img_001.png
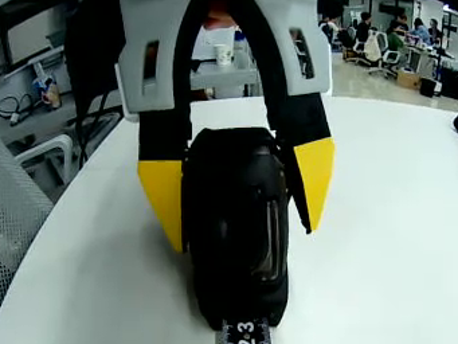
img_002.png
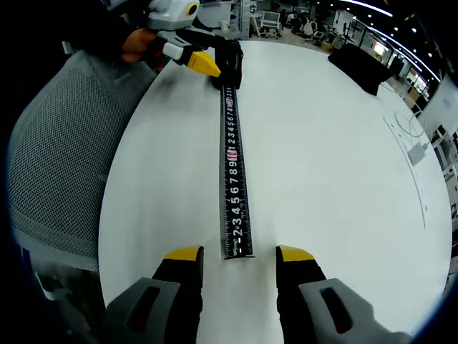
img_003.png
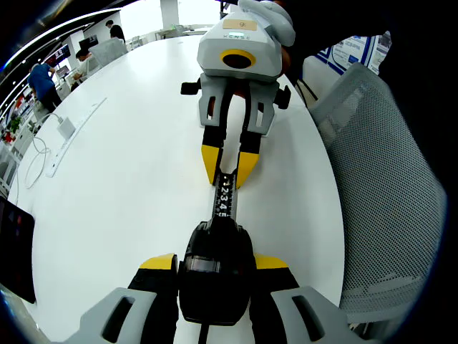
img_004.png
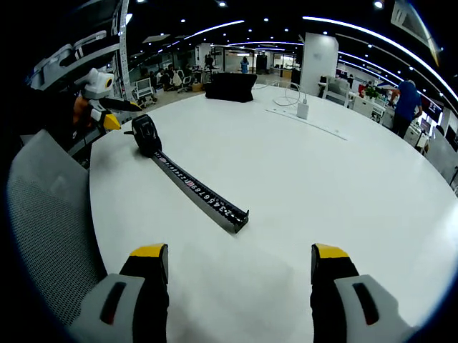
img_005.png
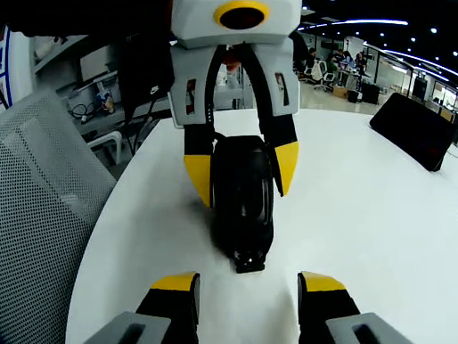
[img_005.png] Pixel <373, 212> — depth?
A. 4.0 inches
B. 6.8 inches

B

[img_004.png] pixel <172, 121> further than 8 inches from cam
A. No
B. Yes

B

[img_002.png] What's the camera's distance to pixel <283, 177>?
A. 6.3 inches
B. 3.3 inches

A

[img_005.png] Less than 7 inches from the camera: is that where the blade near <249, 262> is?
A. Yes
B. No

A

